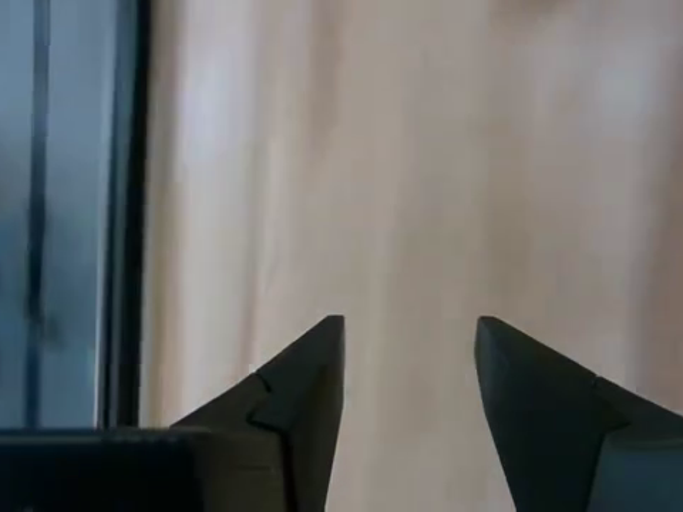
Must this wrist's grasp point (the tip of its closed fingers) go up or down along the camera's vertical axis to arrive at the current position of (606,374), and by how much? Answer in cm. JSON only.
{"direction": "down", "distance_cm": 3.8}

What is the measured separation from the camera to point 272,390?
2.67 inches

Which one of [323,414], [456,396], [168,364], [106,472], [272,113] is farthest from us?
[168,364]

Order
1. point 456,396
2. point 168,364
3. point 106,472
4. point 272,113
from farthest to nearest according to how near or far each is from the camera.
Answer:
point 168,364
point 272,113
point 456,396
point 106,472

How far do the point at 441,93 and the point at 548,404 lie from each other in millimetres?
199

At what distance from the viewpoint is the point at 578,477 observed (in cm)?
6.1

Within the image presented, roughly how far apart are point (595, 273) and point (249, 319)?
0.197m

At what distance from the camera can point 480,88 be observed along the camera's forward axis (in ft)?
0.748

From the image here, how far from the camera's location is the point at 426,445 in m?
0.251

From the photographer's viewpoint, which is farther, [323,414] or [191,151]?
[191,151]

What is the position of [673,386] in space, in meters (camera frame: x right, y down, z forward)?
(0.156, 0.061, 0.202)

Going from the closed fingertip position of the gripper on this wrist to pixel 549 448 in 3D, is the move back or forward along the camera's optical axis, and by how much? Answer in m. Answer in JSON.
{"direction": "back", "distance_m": 0.039}

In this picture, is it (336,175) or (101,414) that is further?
(101,414)

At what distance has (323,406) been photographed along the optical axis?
0.079 metres

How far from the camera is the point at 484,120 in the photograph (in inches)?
8.98

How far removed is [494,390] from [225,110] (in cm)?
24.9

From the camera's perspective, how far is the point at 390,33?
244 millimetres

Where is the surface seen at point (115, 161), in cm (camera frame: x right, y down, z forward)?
(-14.1, -6.0, 30.2)

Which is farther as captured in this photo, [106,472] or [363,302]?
[363,302]

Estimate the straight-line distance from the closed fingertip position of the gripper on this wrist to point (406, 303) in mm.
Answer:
143

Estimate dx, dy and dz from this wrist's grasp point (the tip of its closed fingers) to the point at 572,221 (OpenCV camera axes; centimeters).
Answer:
(9.3, -3.7, 10.7)

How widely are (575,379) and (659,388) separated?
7.10 inches

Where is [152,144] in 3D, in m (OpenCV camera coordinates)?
(-0.121, -0.072, 0.309)

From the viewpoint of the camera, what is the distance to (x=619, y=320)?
21.0 centimetres

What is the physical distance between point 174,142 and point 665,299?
29.0 centimetres

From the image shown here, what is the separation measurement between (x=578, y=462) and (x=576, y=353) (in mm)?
178

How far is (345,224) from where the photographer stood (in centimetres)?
26.1
